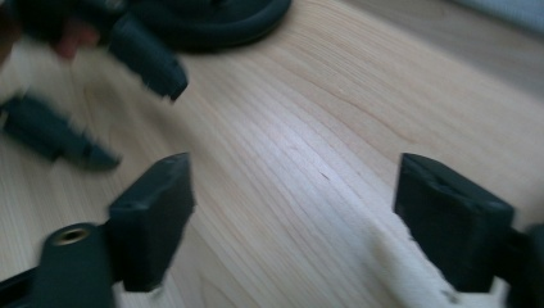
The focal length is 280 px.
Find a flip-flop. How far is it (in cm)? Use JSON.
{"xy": [193, 23], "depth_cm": 20.4}
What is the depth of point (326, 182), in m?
0.15
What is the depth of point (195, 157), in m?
0.17
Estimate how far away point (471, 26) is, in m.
0.18
